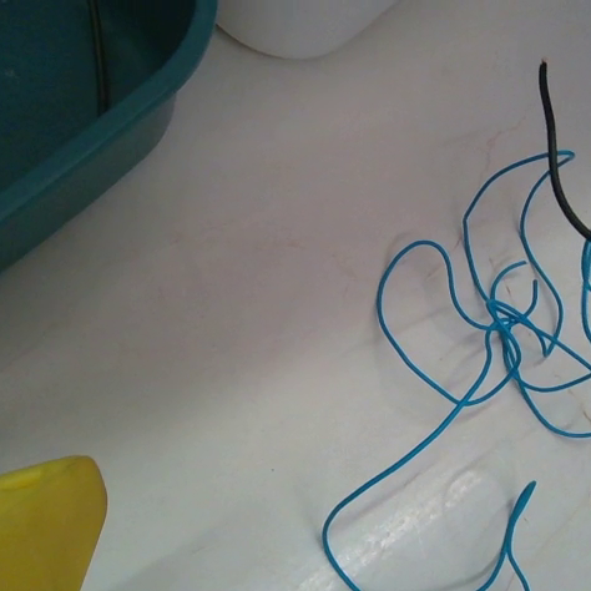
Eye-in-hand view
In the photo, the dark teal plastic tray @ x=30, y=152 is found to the left of the gripper.
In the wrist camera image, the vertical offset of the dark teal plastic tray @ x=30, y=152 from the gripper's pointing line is 4.5 centimetres up.
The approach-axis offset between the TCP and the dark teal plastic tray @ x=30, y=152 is 10.4 centimetres.
